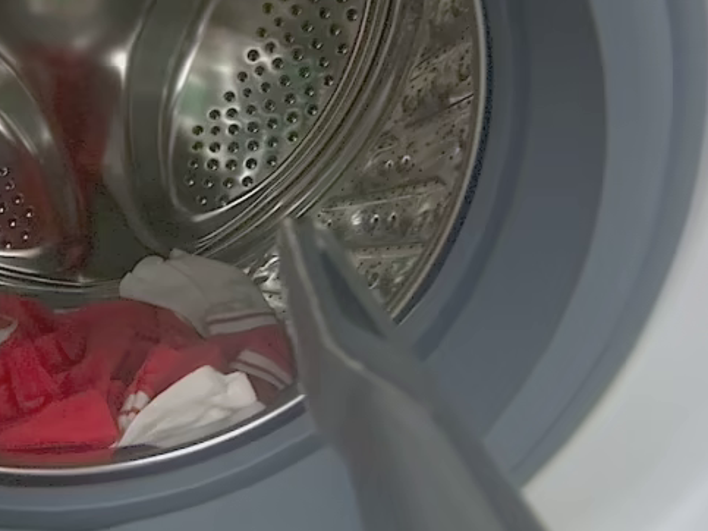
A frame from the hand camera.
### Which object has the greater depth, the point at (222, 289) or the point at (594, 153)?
point at (222, 289)

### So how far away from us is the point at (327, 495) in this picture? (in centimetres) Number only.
29.3

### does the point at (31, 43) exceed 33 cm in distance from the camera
yes

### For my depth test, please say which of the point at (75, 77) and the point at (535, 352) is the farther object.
point at (75, 77)

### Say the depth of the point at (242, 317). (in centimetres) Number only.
50.1

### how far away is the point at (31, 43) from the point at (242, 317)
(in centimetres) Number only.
25.3

